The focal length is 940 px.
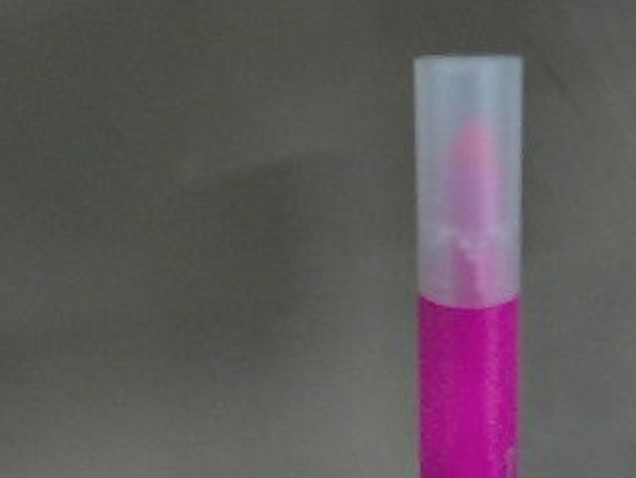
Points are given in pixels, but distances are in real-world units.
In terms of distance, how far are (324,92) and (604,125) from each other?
2.15 inches

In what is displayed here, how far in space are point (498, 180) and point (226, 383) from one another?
0.088 m

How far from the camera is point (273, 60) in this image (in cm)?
18.3

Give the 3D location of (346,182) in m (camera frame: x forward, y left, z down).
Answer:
(0.187, -0.006, -0.011)

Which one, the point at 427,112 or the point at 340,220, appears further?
the point at 340,220

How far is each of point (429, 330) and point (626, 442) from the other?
0.244ft

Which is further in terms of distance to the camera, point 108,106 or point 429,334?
point 108,106

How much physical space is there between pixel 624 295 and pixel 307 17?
0.083 metres

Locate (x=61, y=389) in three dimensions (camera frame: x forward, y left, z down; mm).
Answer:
(207, 54, 32)

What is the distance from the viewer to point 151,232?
0.641 ft

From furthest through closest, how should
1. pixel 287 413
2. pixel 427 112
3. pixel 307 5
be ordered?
1. pixel 287 413
2. pixel 307 5
3. pixel 427 112

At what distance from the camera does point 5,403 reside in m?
0.210

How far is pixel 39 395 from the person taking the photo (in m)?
0.208

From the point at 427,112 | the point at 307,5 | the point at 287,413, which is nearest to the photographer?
the point at 427,112

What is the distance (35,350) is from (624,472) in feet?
0.415

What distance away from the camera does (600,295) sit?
0.185 metres

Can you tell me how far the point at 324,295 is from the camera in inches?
7.61

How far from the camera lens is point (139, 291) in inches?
7.83

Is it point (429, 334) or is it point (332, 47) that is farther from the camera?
point (332, 47)

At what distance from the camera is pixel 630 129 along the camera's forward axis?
17.6 cm

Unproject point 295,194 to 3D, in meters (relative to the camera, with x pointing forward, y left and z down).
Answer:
(0.189, 0.004, -0.009)

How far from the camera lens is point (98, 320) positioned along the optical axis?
0.202m

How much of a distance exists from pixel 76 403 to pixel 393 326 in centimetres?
7.0
